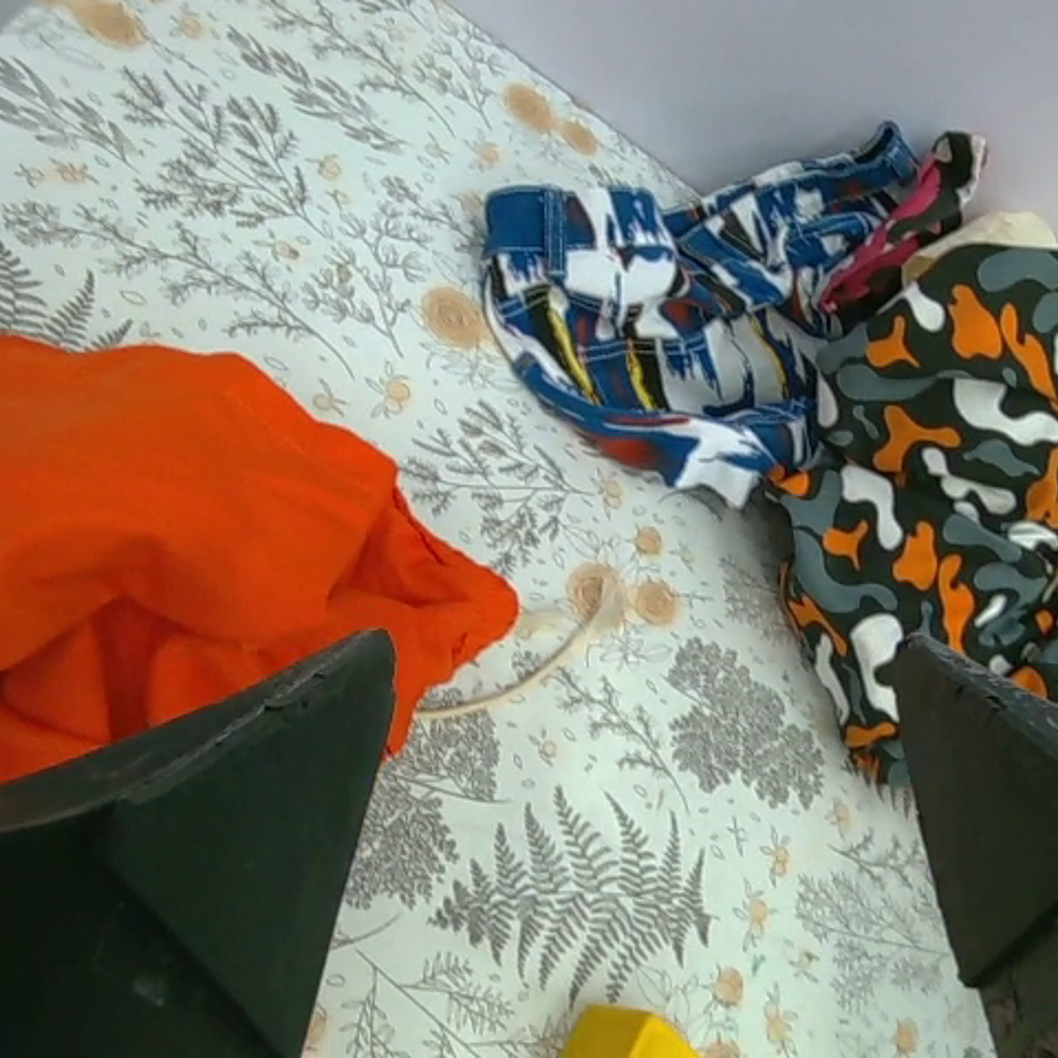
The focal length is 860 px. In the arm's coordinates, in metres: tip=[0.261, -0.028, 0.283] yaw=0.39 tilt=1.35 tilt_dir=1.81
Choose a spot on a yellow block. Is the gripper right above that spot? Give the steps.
Yellow block: pixel (624, 1026)
Where the gripper would land: (265, 812)
Error right in the image ≈ 0.155 m
Error up in the image ≈ -0.080 m
Image right, in the arm's axes = (cos(yaw), sin(yaw)) = (cos(0.39), sin(0.39)) = (0.925, 0.380)
Image up, in the arm's axes = (-sin(yaw), cos(yaw)) = (-0.380, 0.925)
Move = error right × image right + error up × image up = 0.155 × (0.925, 0.380) + (-0.080) × (-0.380, 0.925) = (0.174, -0.015) m
Target = tip + move = (0.261, -0.028) + (0.174, -0.015) = (0.435, -0.043) m
Length of the move = √(0.174² + (-0.015)²) = 0.175 m
Lined up (within 0.02 m)? 0.175 ≥ 0.02, so no
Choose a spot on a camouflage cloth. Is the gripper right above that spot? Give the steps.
Camouflage cloth: pixel (986, 430)
Where the gripper would land: (265, 812)
Error right in the image ≈ 0.294 m
Error up in the image ≈ 0.206 m
Image right, in the arm's axes = (cos(yaw), sin(yaw)) = (cos(0.39), sin(0.39)) = (0.925, 0.380)
Image up, in the arm's axes = (-sin(yaw), cos(yaw)) = (-0.380, 0.925)
Move = error right × image right + error up × image up = 0.294 × (0.925, 0.380) + 0.206 × (-0.380, 0.925) = (0.194, 0.302) m
Target = tip + move = (0.261, -0.028) + (0.194, 0.302) = (0.455, 0.274) m
Length of the move = √(0.194² + 0.302²) = 0.359 m
Lined up (within 0.02 m)? 0.359 ≥ 0.02, so no
